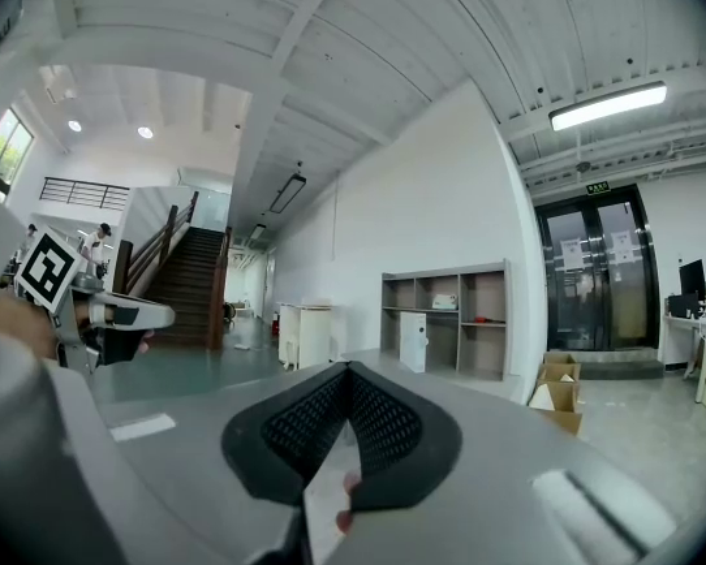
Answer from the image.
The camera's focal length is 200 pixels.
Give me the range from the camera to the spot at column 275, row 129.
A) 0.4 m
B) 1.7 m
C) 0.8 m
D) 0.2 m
B
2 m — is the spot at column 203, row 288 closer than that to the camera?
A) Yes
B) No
B
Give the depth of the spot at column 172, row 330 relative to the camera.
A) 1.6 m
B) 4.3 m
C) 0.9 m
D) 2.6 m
D
